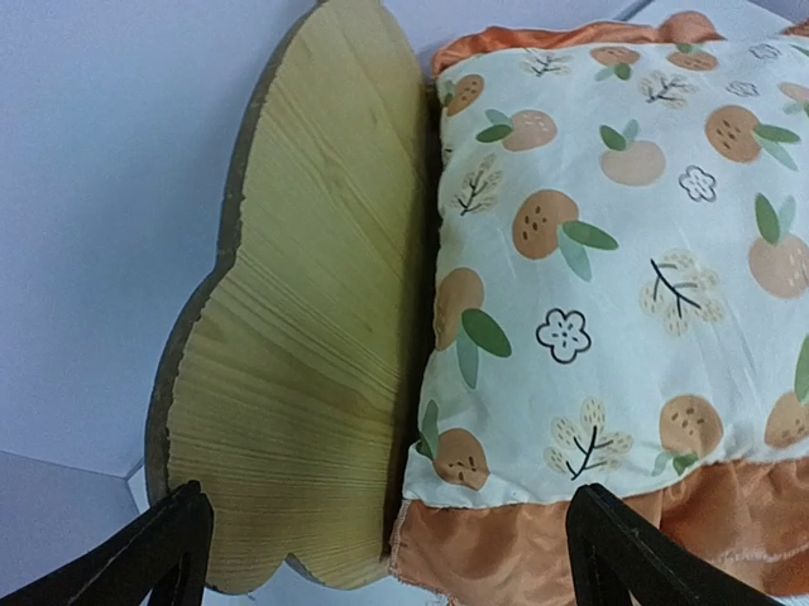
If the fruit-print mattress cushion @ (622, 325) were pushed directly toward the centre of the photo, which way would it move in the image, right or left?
left
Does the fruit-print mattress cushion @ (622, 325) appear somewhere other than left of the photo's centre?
yes
